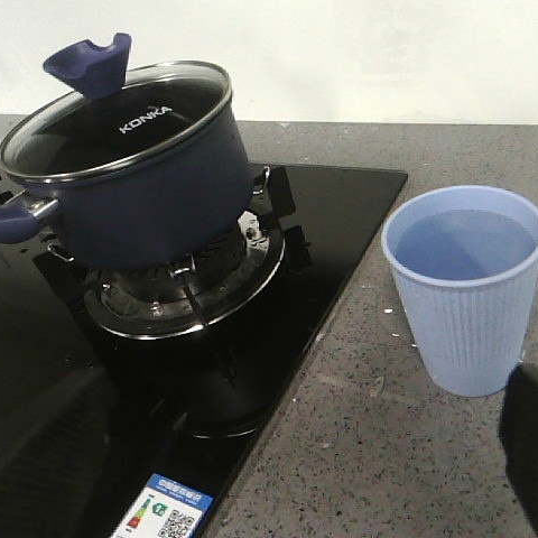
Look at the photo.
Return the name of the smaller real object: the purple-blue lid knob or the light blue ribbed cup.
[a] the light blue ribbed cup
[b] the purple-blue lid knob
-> [b] the purple-blue lid knob
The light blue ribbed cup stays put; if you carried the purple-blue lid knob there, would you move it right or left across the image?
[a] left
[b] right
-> [b] right
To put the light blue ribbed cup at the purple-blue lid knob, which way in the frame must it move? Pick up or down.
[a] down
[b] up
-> [b] up
